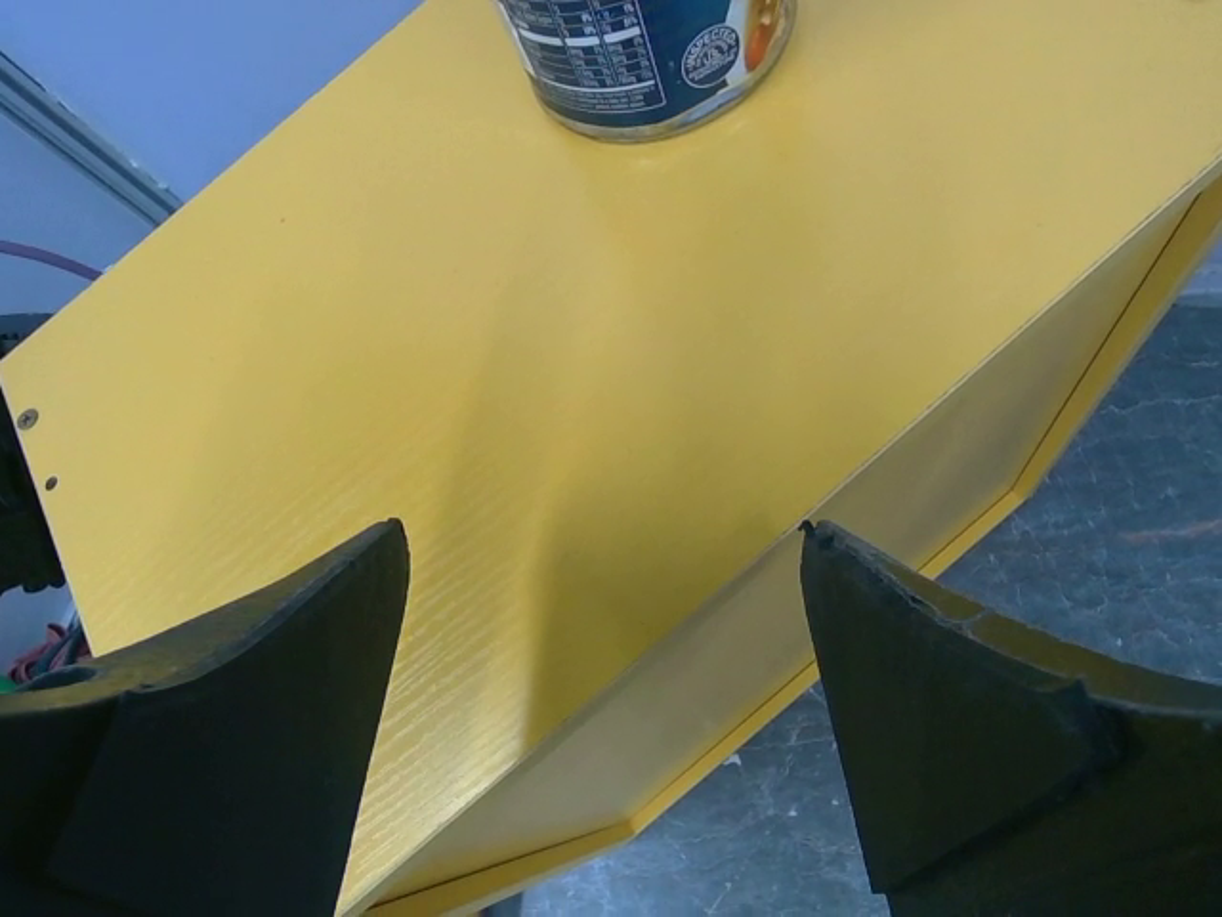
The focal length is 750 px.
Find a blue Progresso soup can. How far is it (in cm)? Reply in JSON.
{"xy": [621, 67], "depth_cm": 19.3}
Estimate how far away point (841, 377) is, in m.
0.176
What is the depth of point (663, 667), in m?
0.189
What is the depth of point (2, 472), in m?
0.336
